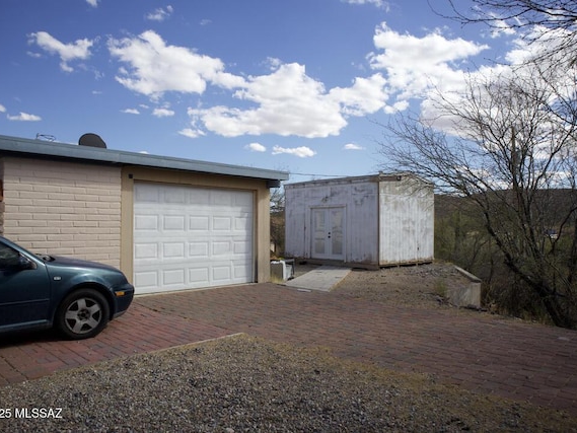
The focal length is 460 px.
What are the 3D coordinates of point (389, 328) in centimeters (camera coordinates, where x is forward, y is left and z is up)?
(714, -159, -174)

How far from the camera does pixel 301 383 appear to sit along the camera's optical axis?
4.40m

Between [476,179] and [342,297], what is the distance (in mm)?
5159

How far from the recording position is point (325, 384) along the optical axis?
438 cm

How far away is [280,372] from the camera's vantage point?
187 inches

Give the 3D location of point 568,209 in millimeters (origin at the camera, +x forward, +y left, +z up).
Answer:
(11847, -7312, 186)

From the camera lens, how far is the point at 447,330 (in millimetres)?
7056

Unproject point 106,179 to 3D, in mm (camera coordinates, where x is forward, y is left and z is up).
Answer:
(8912, 3495, 704)

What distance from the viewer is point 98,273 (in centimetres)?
627

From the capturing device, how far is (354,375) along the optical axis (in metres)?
4.70

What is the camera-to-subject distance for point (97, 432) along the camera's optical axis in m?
3.37

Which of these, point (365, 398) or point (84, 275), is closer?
point (365, 398)

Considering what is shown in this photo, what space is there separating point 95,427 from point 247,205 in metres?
8.23

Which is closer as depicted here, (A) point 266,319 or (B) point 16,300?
(B) point 16,300

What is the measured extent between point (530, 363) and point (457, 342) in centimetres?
106

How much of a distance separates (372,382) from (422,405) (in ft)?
2.12

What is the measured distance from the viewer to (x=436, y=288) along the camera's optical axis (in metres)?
11.5

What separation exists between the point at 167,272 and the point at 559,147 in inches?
377

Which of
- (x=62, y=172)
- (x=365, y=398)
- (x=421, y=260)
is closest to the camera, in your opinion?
(x=365, y=398)

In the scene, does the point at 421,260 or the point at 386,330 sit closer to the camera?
the point at 386,330

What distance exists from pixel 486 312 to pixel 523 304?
15.8ft

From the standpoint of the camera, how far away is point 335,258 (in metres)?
16.8

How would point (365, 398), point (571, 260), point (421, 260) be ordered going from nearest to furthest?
point (365, 398)
point (571, 260)
point (421, 260)
